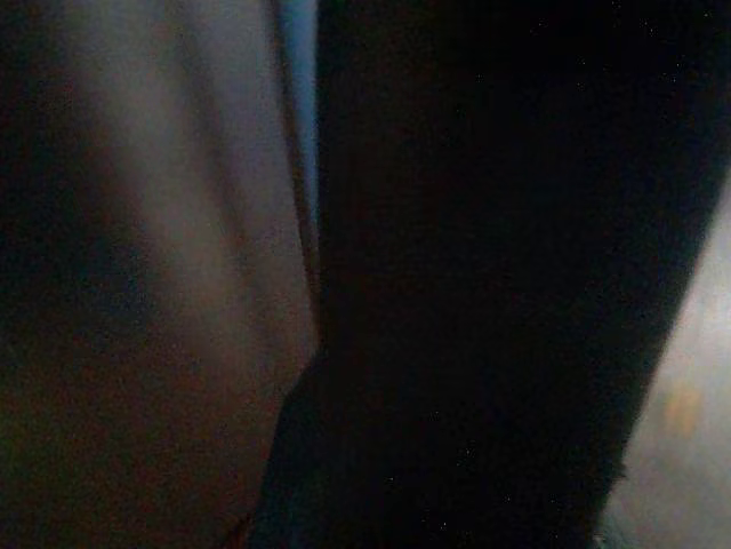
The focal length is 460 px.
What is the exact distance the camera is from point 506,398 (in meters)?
0.062

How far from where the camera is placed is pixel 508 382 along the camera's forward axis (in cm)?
6.1

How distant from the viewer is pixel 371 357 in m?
0.061

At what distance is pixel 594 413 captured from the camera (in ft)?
0.206

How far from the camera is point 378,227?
5.5 cm

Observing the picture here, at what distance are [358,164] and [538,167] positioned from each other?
0.067 ft

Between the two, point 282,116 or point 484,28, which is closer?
point 484,28

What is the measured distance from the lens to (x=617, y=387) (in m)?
0.062

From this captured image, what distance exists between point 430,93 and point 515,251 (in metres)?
0.021

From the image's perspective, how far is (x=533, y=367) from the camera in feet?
0.198

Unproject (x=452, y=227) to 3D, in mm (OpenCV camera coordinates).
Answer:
(10, -5, 54)

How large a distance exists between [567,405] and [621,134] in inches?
1.38

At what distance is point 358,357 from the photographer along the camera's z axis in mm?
61

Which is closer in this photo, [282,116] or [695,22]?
[695,22]

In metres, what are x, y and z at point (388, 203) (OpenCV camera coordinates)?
(0.003, -0.008, 0.054)

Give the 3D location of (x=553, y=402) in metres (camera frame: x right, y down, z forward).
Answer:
(0.025, 0.018, 0.062)

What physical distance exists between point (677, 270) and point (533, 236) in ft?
0.062

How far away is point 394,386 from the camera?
0.204 feet

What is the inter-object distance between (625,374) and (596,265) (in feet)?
0.055
